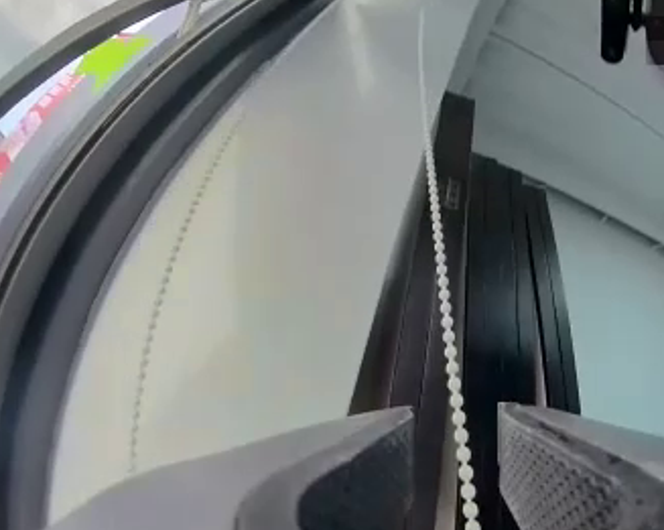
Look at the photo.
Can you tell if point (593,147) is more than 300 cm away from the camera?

no

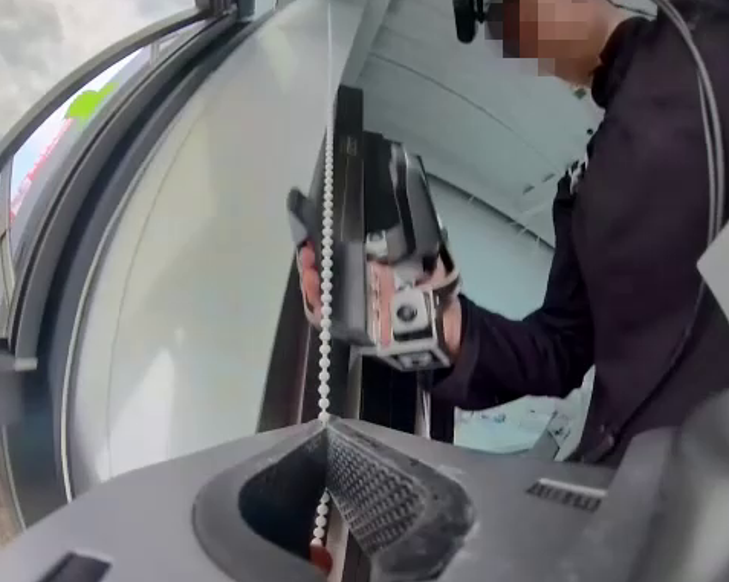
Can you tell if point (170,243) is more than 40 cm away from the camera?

no

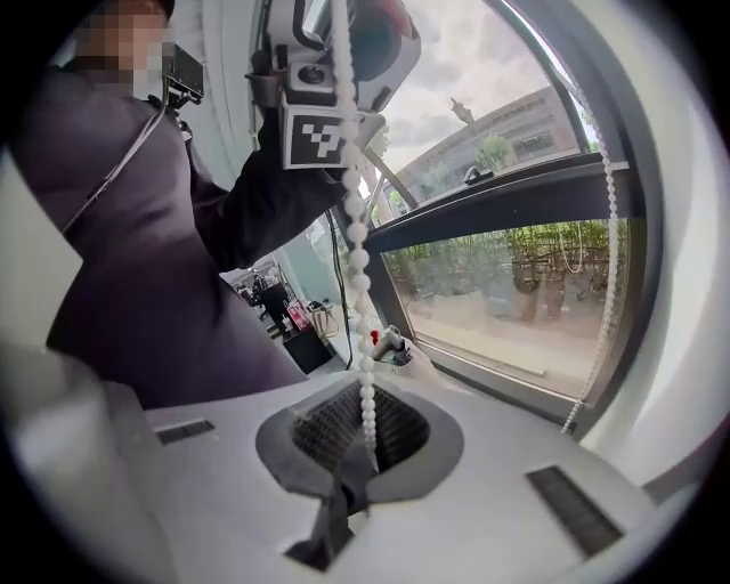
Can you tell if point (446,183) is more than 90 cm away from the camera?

no

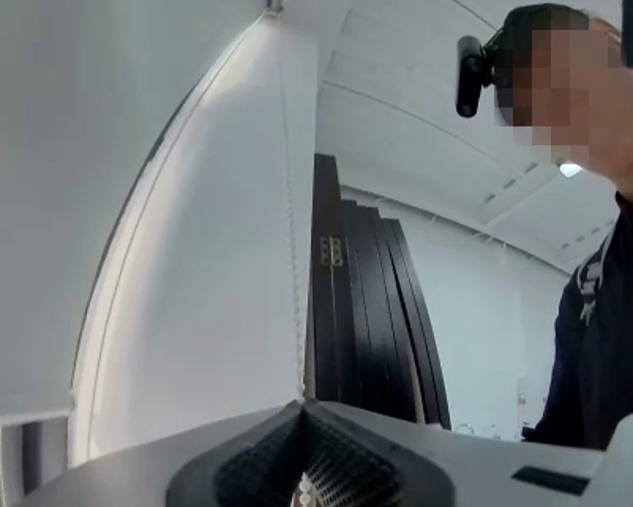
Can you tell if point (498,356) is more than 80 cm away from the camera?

yes

